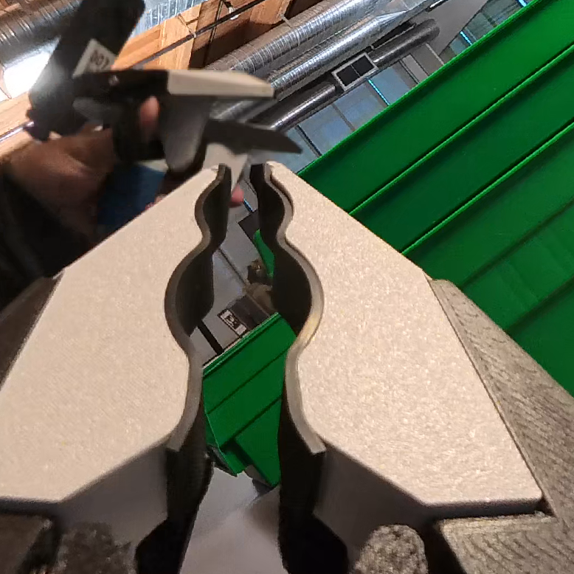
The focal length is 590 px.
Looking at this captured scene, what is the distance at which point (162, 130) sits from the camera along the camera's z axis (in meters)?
0.346

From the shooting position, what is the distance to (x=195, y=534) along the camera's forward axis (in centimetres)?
50.0

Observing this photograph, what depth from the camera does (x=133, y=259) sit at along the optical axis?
98 mm

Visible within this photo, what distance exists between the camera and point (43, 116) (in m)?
0.394

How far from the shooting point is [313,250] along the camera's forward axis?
103 mm

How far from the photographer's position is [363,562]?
63 mm
